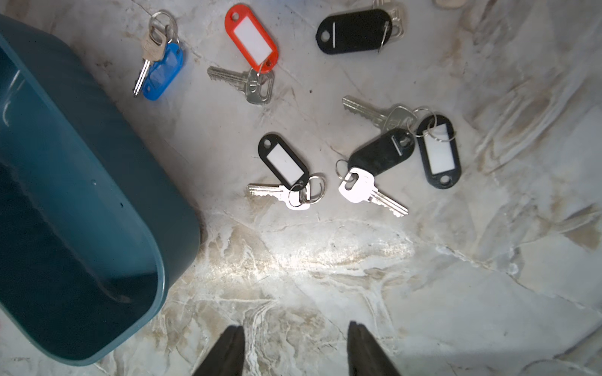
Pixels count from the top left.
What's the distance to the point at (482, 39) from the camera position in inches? about 6.3 inches
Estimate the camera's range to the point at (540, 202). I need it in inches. about 6.8 inches
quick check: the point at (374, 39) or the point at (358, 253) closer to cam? the point at (374, 39)
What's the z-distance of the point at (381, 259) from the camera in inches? about 7.9 inches
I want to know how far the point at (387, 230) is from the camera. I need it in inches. about 7.7 inches
